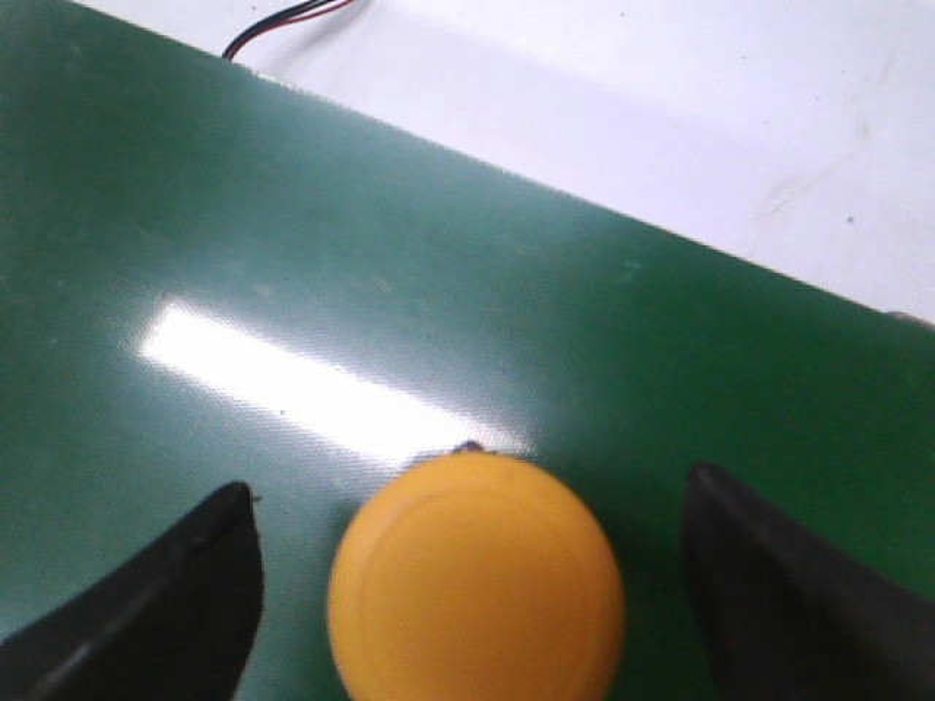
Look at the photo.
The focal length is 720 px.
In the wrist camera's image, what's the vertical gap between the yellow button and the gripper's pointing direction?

0.8 centimetres down

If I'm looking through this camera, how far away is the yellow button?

~11.5 centimetres

